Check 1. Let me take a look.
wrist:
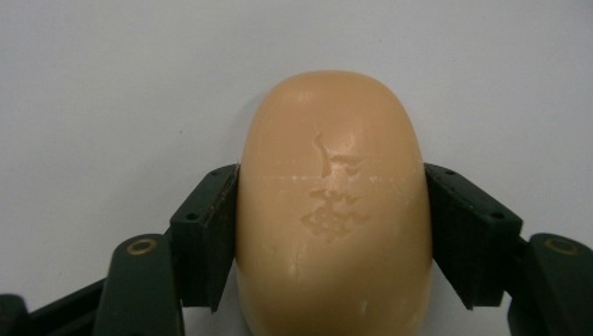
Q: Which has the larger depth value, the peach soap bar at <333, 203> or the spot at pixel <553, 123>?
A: the spot at pixel <553, 123>
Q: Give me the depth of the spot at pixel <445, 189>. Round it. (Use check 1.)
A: approximately 0.08 m
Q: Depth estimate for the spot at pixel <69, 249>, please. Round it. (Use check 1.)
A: approximately 0.10 m
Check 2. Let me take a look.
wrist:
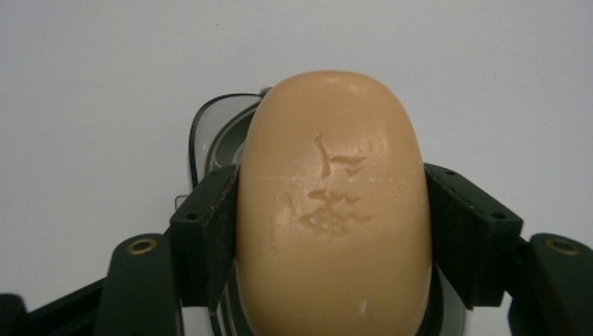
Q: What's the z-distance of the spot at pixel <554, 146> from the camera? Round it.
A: approximately 0.18 m
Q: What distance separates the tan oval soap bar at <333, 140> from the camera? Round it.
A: approximately 0.08 m
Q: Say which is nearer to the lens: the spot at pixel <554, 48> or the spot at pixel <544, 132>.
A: the spot at pixel <544, 132>
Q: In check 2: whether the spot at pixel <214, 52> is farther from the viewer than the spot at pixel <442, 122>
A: yep
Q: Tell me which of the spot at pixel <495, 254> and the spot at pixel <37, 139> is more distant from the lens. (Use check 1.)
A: the spot at pixel <37, 139>
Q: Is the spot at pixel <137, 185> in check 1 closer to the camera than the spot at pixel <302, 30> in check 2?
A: yep
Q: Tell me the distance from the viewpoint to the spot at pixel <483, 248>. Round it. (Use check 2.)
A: approximately 0.07 m
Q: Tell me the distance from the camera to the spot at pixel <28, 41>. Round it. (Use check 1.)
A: approximately 0.13 m
